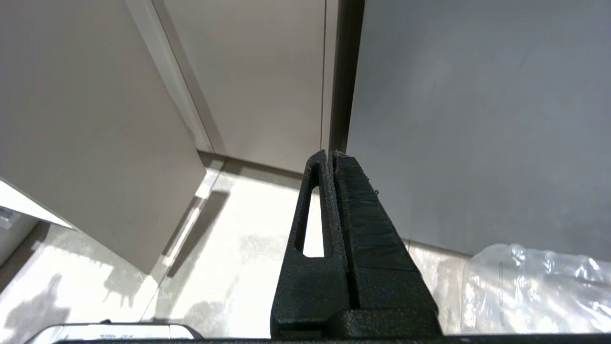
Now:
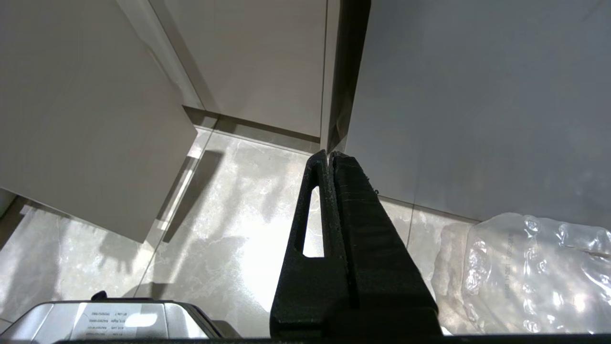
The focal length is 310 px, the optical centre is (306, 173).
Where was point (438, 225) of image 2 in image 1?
[434, 261]
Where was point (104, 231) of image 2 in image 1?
[110, 266]
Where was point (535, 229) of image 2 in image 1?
[523, 257]
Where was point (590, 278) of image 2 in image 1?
[581, 305]
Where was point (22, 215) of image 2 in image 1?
[32, 250]
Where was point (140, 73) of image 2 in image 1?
[163, 116]
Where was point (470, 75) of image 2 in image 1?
[443, 112]
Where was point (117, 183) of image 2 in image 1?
[133, 212]
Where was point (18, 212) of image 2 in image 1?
[29, 248]
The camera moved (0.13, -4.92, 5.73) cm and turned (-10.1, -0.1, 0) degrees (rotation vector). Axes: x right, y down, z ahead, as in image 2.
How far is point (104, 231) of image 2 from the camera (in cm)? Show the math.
Match in image 1: (110, 266)
Lens distortion: small
Without the rotation = (110, 266) rotated by (10.1, 0.1, 0) degrees = (118, 209)
Parallax in y = 209 − 231 = -22 px
Pixels from centre = 209 − 173 = 36 px
Depth = (focal length × move down − pixels from centre × move ahead) ÷ parallax = (310 × (-4.92) − 36 × 5.73) ÷ (-22) = (-1525.2 − 206.28) ÷ (-22) = -1731.48 ÷ (-22) = 78.7 cm
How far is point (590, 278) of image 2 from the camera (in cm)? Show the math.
Match in image 1: (581, 305)
Lens distortion: small
Without the rotation = (581, 305) rotated by (10.1, 0.1, 0) degrees = (567, 245)
Parallax in y = 245 − 278 = -33 px
Pixels from centre = 245 − 173 = 72 px
Depth = (focal length × move down − pixels from centre × move ahead) ÷ parallax = (310 × (-4.92) − 72 × 5.73) ÷ (-33) = (-1525.2 − 412.56) ÷ (-33) = -1937.76 ÷ (-33) = 58.7 cm
